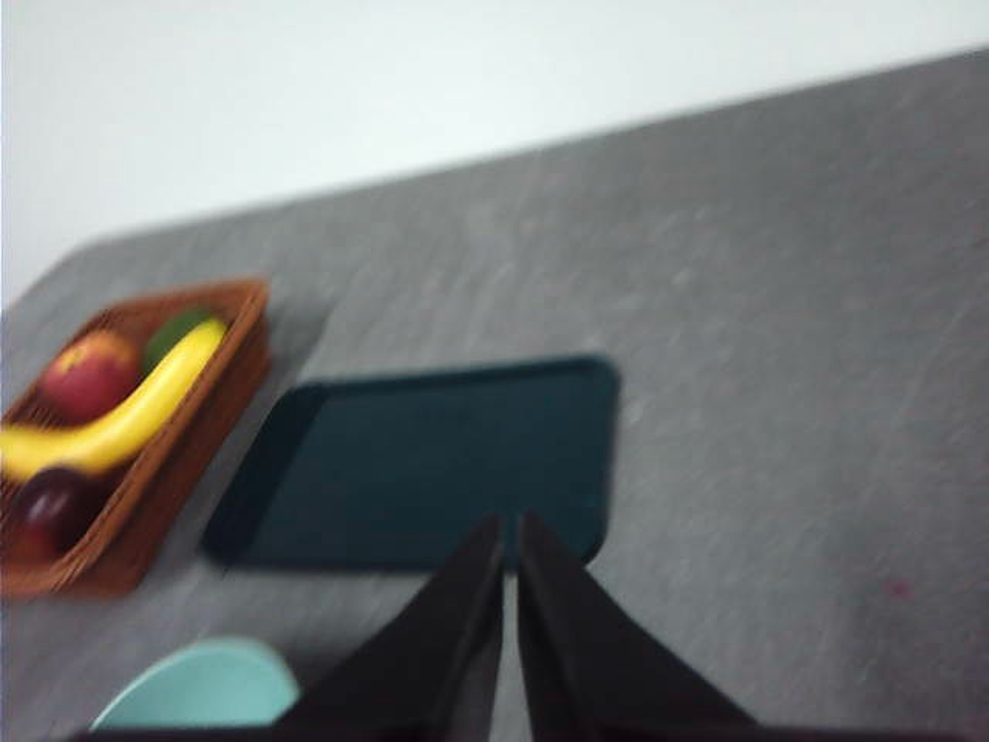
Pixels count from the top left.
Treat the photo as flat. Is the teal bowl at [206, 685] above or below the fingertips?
Below.

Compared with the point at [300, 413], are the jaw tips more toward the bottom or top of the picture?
Bottom.

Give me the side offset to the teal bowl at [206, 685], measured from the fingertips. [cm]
14.9cm left.

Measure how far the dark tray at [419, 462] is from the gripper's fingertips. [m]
Approx. 0.335m.

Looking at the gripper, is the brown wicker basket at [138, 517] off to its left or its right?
Left.

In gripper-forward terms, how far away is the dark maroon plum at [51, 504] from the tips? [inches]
Approx. 10.8in.

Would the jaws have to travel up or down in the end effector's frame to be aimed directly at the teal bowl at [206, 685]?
Down.

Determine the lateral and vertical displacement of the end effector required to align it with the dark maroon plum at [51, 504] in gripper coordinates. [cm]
28.5cm left / 16.6cm down.

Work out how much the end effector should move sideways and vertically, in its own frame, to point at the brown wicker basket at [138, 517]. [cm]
23.5cm left / 17.7cm down.

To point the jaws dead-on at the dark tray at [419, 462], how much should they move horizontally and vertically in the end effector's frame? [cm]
5.7cm left / 14.8cm down.

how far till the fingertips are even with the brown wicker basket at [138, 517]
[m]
Approx. 0.278m.

